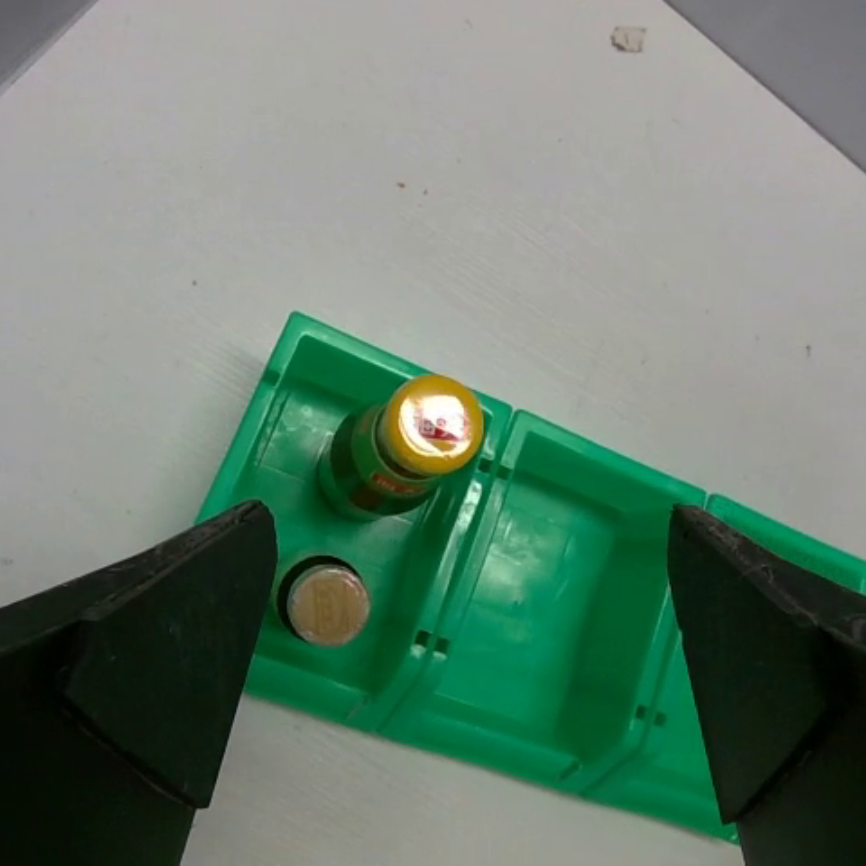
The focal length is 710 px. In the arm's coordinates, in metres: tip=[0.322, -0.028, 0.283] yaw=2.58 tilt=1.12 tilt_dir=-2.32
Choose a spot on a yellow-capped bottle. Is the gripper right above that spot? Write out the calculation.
Yellow-capped bottle: at (392, 451)
Spot straight below the gripper: (319, 561)
Gap right in the image: about 0.002 m
Gap up in the image: about 0.029 m
Image right, in the arm's axes = (cos(yaw), sin(yaw)) = (cos(2.58), sin(2.58)) = (-0.846, 0.533)
Image up, in the arm's axes = (-sin(yaw), cos(yaw)) = (-0.533, -0.846)
Move = gap right * image right + gap up * image up = 0.002 * (-0.846, 0.533) + 0.029 * (-0.533, -0.846) = (-0.017, -0.023) m
Target = tip + move = (0.322, -0.028) + (-0.017, -0.023) = (0.305, -0.051) m
Distance to move = sqrt((-0.017)^2 + (-0.023)^2) = 0.029 m
Lined up (within 0.02 m)? 0.029 >= 0.02, so no
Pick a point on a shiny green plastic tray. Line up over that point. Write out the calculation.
Shiny green plastic tray: at (516, 650)
Spot straight below the gripper: (319, 561)
Gap right in the image: about 0.117 m
Gap up in the image: about -0.051 m
Image right, in the arm's axes = (cos(yaw), sin(yaw)) = (cos(2.58), sin(2.58)) = (-0.846, 0.533)
Image up, in the arm's axes = (-sin(yaw), cos(yaw)) = (-0.533, -0.846)
Move = gap right * image right + gap up * image up = 0.117 * (-0.846, 0.533) + (-0.051) * (-0.533, -0.846) = (-0.072, 0.106) m
Target = tip + move = (0.322, -0.028) + (-0.072, 0.106) = (0.250, 0.078) m
Distance to move = sqrt((-0.072)^2 + 0.106^2) = 0.128 m
Lined up to begin with (within 0.02 m)? 0.128 >= 0.02, so no
